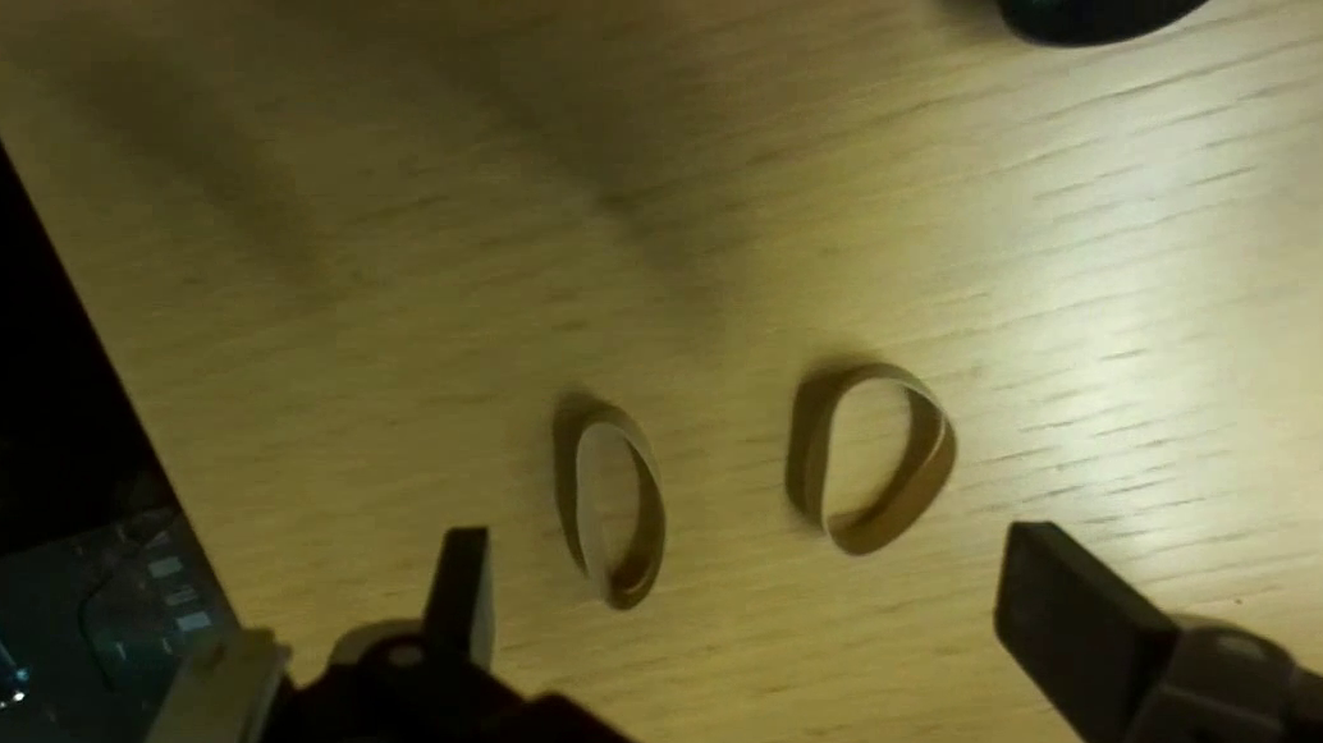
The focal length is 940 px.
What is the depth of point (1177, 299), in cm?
22.8
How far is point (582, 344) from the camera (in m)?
0.25
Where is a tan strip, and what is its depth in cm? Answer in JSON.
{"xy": [864, 528], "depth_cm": 25.4}
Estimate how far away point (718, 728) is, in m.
0.28
